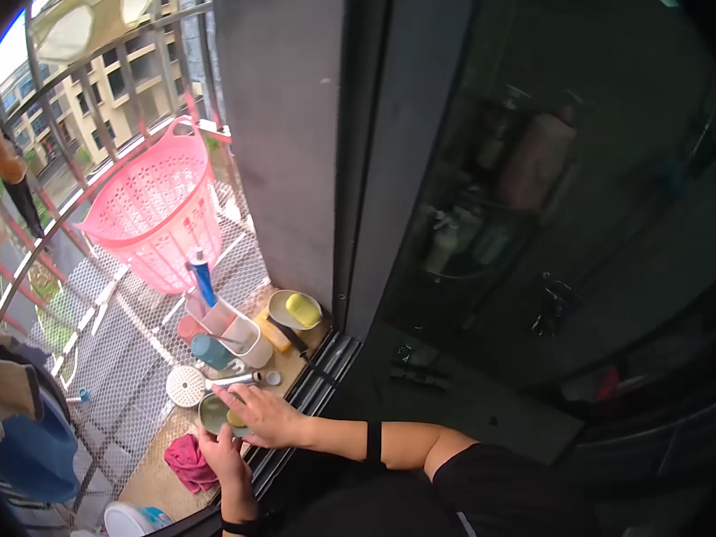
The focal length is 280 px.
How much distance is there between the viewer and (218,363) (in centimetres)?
54.0

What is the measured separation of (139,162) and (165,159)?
0.084 metres

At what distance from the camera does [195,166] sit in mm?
615

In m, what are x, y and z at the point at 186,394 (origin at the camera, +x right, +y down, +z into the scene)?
(-0.377, 0.277, 0.471)

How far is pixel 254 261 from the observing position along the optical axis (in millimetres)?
725

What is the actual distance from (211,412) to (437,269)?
66.7cm

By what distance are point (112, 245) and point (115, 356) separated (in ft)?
1.123

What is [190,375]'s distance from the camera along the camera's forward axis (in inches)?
19.63

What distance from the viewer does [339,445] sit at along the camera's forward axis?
34.7cm

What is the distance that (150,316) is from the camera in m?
0.584

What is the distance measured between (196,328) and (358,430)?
0.396m

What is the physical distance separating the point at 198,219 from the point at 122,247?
0.626 feet

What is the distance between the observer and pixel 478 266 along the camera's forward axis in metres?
0.804

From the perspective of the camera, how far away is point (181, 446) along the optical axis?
0.406m

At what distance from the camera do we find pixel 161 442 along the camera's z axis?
412mm

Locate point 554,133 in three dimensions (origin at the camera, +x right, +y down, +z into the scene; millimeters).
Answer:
(416, -285, 417)

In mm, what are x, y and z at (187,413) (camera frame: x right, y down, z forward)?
(-383, 327, 467)
